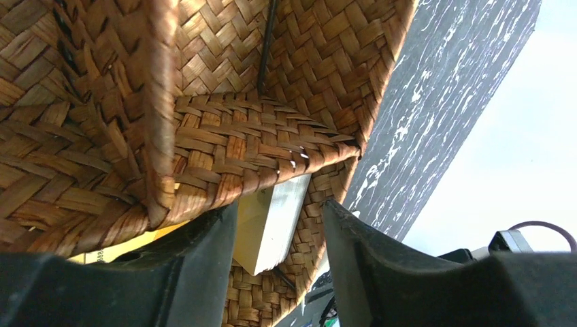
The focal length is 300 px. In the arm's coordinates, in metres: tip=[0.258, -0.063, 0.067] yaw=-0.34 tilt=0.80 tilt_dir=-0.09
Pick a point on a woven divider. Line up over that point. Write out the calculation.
Woven divider: at (30, 75)
Going straight down, the gripper lands at: (214, 153)
Offset right in the image ≈ -0.065 m
Offset up in the image ≈ 0.068 m
Image right, in the arm's axes = (cos(yaw), sin(yaw)) = (cos(-0.34), sin(-0.34)) = (0.943, -0.333)
Image up, in the arm's axes = (-sin(yaw), cos(yaw)) = (0.333, 0.943)
Move = offset right × image right + offset up × image up = -0.065 × (0.943, -0.333) + 0.068 × (0.333, 0.943) = (-0.039, 0.086) m
Goal = tip + move = (0.258, -0.063) + (-0.039, 0.086) = (0.219, 0.023) m
Distance to move = √((-0.039)² + 0.086²) = 0.094 m
Lined up before moving (within 0.02 m)? 0.094 ≥ 0.02, so no
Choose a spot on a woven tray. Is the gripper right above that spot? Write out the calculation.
Woven tray: at (185, 151)
Going straight down, the gripper lands at: (214, 153)
Offset right in the image ≈ -0.034 m
Offset up in the image ≈ 0.041 m
Image right, in the arm's axes = (cos(yaw), sin(yaw)) = (cos(-0.34), sin(-0.34)) = (0.943, -0.333)
Image up, in the arm's axes = (-sin(yaw), cos(yaw)) = (0.333, 0.943)
Move = offset right × image right + offset up × image up = -0.034 × (0.943, -0.333) + 0.041 × (0.333, 0.943) = (-0.018, 0.050) m
Goal = tip + move = (0.258, -0.063) + (-0.018, 0.050) = (0.240, -0.013) m
Distance to move = √((-0.018)² + 0.050²) = 0.053 m
Lined up (within 0.02 m)? 0.053 ≥ 0.02, so no
